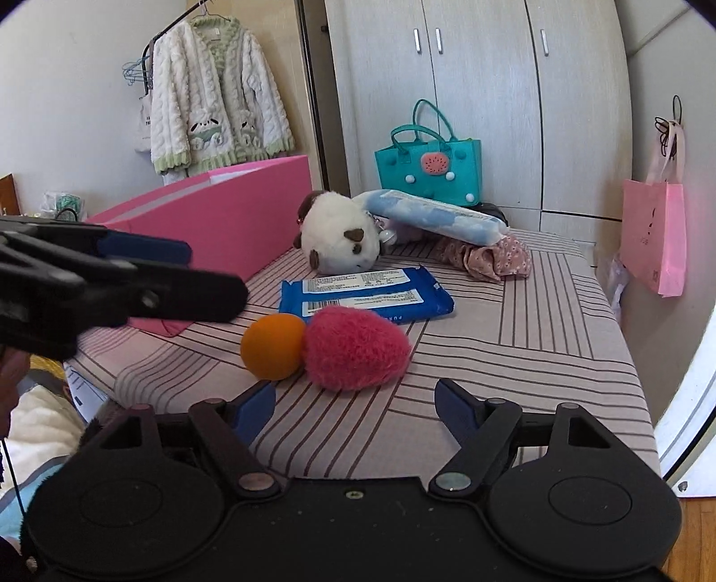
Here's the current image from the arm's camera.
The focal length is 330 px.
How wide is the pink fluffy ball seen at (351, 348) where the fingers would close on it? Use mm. 62
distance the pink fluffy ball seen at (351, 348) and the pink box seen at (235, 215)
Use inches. 8.5
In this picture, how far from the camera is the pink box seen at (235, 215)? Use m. 0.316
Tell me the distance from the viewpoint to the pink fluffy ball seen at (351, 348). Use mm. 179
